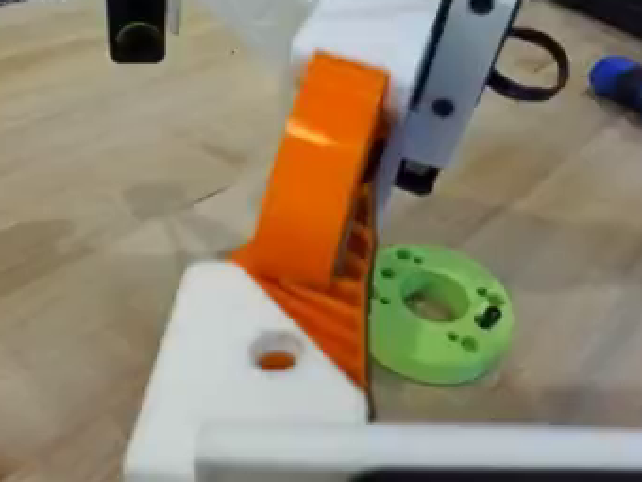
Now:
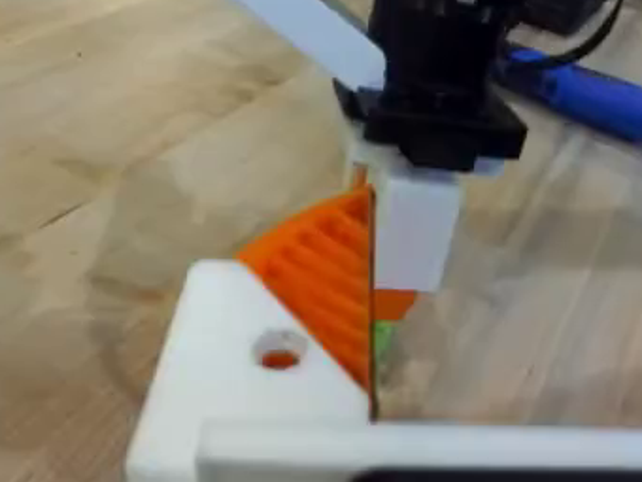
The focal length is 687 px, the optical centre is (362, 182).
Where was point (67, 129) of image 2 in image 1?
[218, 118]
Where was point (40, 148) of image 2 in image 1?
[194, 133]
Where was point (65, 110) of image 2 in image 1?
[217, 101]
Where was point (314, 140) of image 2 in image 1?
hidden
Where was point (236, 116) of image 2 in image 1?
hidden
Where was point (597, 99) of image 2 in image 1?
out of view
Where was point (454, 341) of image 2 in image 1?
[570, 360]
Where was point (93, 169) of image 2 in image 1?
[239, 156]
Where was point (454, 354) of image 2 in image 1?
[569, 373]
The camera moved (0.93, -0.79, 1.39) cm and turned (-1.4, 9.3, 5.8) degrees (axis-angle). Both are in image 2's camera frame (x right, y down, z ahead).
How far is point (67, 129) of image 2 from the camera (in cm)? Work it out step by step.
Match in image 1: (218, 118)
Lens distortion: small
With the camera's turn undone = (218, 118) rotated by (1.4, -9.3, -5.8) degrees = (89, 119)
Parallax in x = 89 - 67 = 22 px
Pixels from centre = 89 - 362 = -273 px
Depth = (focal length · move right - pixels from centre · move ahead) / parallax = (687 · 0.93 - (-273) · 1.39) / 22 = (638.91 - (-379.47)) / 22 = 1018.38 / 22 = 46.3 cm
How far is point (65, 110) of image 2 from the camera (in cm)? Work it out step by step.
Match in image 1: (217, 101)
Lens distortion: small
With the camera's turn undone = (217, 101) rotated by (1.4, -9.3, -5.8) degrees = (86, 101)
Parallax in x = 86 - 65 = 21 px
Pixels from centre = 86 - 362 = -276 px
Depth = (focal length · move right - pixels from centre · move ahead) / parallax = (687 · 0.93 - (-276) · 1.39) / 21 = (638.91 - (-383.64)) / 21 = 1022.55 / 21 = 48.7 cm
